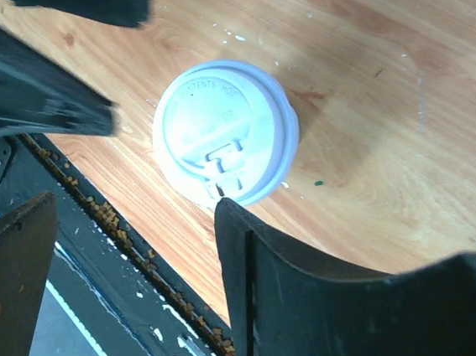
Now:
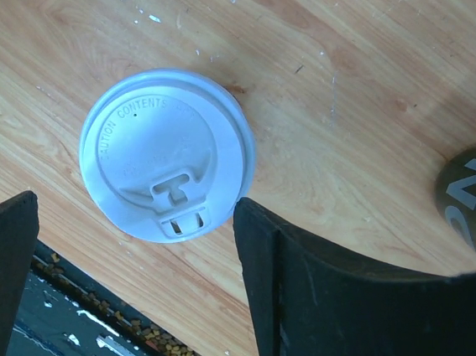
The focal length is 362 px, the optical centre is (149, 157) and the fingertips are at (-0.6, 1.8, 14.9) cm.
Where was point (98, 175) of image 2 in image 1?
[164, 146]
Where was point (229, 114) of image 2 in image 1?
[269, 93]
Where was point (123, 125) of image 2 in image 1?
[183, 103]
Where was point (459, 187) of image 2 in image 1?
out of view
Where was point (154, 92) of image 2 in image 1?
[206, 75]
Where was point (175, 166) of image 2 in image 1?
[222, 137]
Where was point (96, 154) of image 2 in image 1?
[163, 128]
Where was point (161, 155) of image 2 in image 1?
[211, 128]
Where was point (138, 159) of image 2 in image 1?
[193, 131]
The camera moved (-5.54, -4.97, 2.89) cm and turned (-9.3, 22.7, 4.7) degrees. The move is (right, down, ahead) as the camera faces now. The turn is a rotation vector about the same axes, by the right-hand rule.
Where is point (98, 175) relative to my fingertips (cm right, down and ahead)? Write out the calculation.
Match in image 1: (164, 146)
Lens distortion: small
Corrected for the turn = (164, 146) rotated by (9.3, -22.7, -4.7) degrees = (10, 88)
Parallax in x = 10 - 98 = -88 px
Pixels from centre = 10 - 149 = -139 px
Depth = (focal length * move right - pixels from centre * move ahead) / parallax = (362 * (-5.54) - (-139) * 2.89) / (-88) = (-2005.48 - (-401.71)) / (-88) = -1603.77 / (-88) = 18.2 cm
Right of the camera = (x - centre x) * depth / focal length = (98 - 149) * 18.2 / 362 = -2.6 cm
Down from the camera = (y - centre y) * depth / focal length = (175 - 157) * 18.2 / 362 = 0.9 cm
Offset = (right, down, depth) - fingertips = (-2.6, 0.9, 18.2) - (-0.6, 1.8, 14.9) = (-2.0, -0.9, 3.3) cm
Would closing now pinch that exact spot? no
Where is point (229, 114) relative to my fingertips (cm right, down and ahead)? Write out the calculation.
Match in image 1: (269, 93)
Lens distortion: small
Corrected for the turn = (269, 93) rotated by (9.3, -22.7, -4.7) degrees = (115, 30)
Parallax in x = 115 - 229 = -114 px
Pixels from centre = 115 - 149 = -34 px
Depth = (focal length * move right - pixels from centre * move ahead) / parallax = (362 * (-5.54) - (-34) * 2.89) / (-114) = (-2005.48 - (-98.26)) / (-114) = -1907.22 / (-114) = 16.7 cm
Right of the camera = (x - centre x) * depth / focal length = (229 - 149) * 16.7 / 362 = 3.7 cm
Down from the camera = (y - centre y) * depth / focal length = (114 - 157) * 16.7 / 362 = -2.0 cm
Offset = (right, down, depth) - fingertips = (3.7, -2.0, 16.7) - (-0.6, 1.8, 14.9) = (4.3, -3.8, 1.8) cm
Would closing now pinch that exact spot? no
